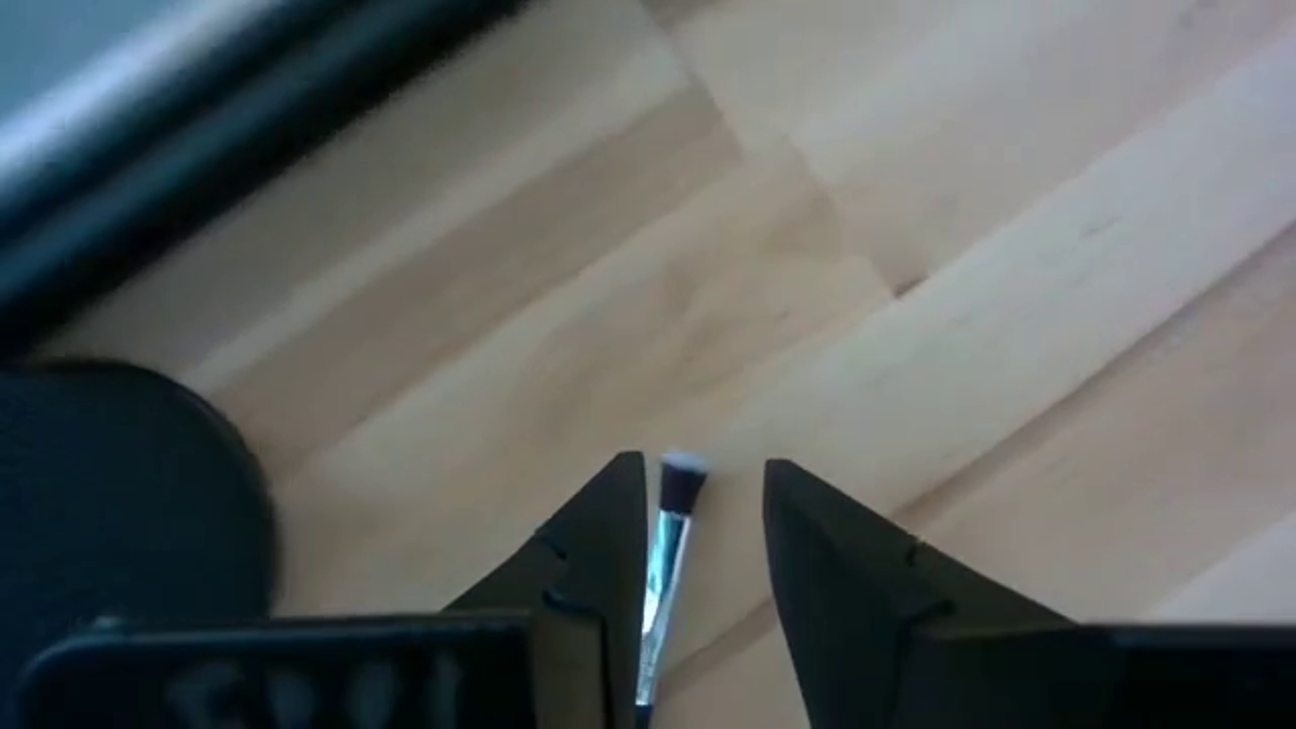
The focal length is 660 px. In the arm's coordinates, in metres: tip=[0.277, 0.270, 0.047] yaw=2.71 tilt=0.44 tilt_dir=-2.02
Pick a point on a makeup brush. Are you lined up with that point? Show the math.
Makeup brush: pixel (673, 531)
Where the gripper would land: (701, 474)
Gap right in the picture: about -0.005 m
Gap up in the picture: about -0.012 m
Picture right, in the arm's axes = (cos(yaw), sin(yaw)) = (cos(2.71), sin(2.71)) = (-0.908, 0.418)
Picture up, in the arm's axes = (-sin(yaw), cos(yaw)) = (-0.418, -0.908)
Move = gap right * picture right + gap up * picture up = -0.005 * (-0.908, 0.418) + (-0.012) * (-0.418, -0.908) = (0.010, 0.009) m
Goal = tip + move = (0.277, 0.270) + (0.010, 0.009) = (0.287, 0.279) m
Distance to move = sqrt(0.010^2 + 0.009^2) = 0.013 m
Lined up (within 0.02 m)? 0.013 < 0.02, so yes
